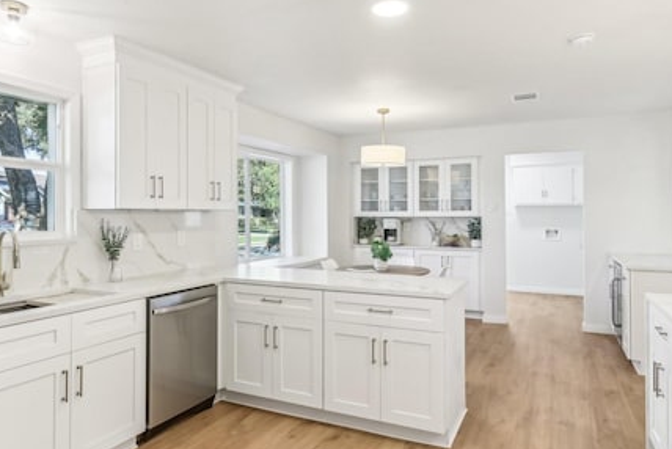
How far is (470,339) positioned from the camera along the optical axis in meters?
5.17

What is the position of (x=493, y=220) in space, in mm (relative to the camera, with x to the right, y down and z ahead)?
(1964, -50, 5875)

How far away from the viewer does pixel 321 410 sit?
318 centimetres

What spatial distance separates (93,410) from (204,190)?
1.68 m

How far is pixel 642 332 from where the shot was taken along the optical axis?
13.5 feet

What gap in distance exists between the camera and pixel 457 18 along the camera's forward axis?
8.52ft

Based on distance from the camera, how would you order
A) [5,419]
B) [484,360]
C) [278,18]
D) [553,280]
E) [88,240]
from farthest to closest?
1. [553,280]
2. [484,360]
3. [88,240]
4. [278,18]
5. [5,419]

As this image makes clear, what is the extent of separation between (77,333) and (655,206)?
5537 mm

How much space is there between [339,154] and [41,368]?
16.2 ft

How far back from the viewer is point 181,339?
310cm

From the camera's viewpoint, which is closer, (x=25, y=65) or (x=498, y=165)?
(x=25, y=65)

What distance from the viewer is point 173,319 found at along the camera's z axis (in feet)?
9.97

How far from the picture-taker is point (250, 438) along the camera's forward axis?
2.97 meters

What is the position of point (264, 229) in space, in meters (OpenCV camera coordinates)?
(-0.86, 0.06, 5.75)

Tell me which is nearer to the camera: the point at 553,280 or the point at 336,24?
the point at 336,24

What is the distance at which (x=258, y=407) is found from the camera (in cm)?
341

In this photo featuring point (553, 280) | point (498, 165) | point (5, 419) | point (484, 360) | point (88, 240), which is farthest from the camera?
point (553, 280)

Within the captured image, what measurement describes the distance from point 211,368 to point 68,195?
1.49m

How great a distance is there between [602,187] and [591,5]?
3409mm

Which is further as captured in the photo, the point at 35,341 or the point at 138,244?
the point at 138,244

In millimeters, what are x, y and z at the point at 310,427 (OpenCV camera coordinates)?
(-167, 1321, 3113)

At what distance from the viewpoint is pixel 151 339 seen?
2.90 metres

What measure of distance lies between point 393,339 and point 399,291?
0.99 ft
